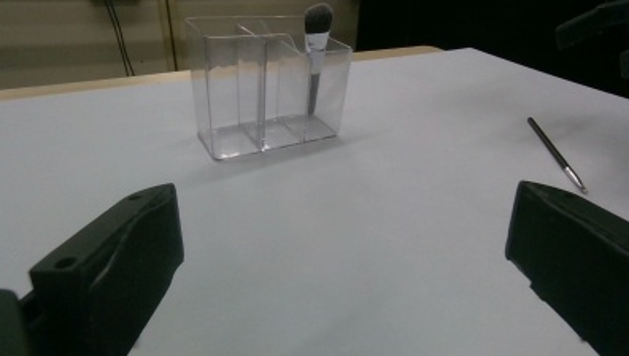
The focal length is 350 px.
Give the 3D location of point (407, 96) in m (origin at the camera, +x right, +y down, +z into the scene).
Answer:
(0.122, -0.107, 0.451)

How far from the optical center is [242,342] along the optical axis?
16.6 cm

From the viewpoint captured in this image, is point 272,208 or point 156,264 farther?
point 272,208

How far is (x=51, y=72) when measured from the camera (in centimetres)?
116.9

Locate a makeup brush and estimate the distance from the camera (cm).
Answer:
(316, 46), 27.5 cm

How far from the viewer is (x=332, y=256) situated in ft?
0.708

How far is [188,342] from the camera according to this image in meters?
0.163

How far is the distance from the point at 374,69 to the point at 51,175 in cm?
43.1

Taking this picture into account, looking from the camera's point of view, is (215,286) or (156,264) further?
(215,286)

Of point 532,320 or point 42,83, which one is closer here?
point 532,320

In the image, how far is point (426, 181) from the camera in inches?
11.52

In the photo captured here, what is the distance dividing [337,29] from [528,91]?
58.96 inches

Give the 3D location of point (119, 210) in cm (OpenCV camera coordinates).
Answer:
(-4.0, 0.7, 7.0)

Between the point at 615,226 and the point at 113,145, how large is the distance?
0.324 meters

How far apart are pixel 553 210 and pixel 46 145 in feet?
1.135

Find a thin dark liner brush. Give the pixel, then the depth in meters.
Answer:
(556, 153), 0.350 meters

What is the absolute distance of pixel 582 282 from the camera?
70mm

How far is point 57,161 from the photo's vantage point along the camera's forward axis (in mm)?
266

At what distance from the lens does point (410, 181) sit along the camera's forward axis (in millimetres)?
290

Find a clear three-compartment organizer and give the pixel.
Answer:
(267, 94)
